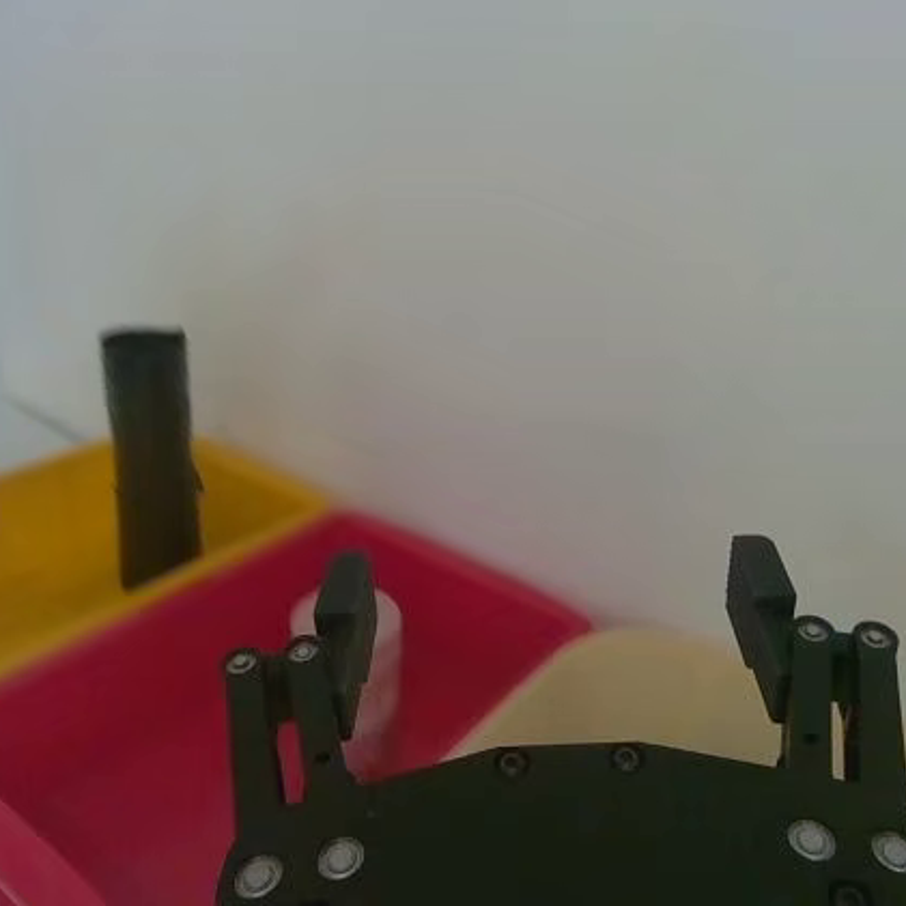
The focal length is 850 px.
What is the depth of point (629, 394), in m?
0.403
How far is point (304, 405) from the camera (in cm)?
53.3
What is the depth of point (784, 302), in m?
0.350
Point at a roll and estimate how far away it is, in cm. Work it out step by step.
Position in the image: (147, 455)
Edges: (114, 459), (189, 453)
Apparent size = √((189 − 114)² + (459 − 453)²) = 75 px
True size ≈ 3.9 cm
Distance = focal length × true size ÷ apparent size = 850 × 3.9 ÷ 75 = 44.2 cm
